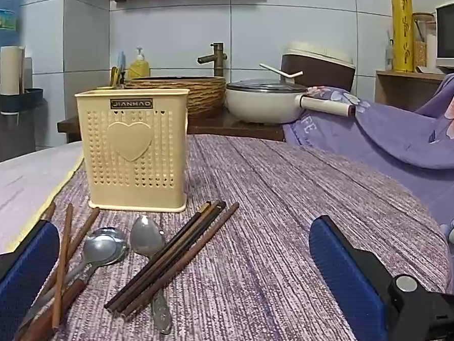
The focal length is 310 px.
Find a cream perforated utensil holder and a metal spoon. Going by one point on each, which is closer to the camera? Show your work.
Cream perforated utensil holder: pixel (133, 131), depth ≈ 37.8 cm
Metal spoon: pixel (147, 239), depth ≈ 30.3 cm
Depths: 30.3 < 37.8
Answer: metal spoon
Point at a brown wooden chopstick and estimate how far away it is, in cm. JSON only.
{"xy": [164, 280], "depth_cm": 24.7}
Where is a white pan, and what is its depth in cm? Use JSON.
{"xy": [257, 101], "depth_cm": 95.1}
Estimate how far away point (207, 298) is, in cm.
23.2
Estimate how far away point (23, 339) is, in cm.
16.5
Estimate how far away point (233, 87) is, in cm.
101.4
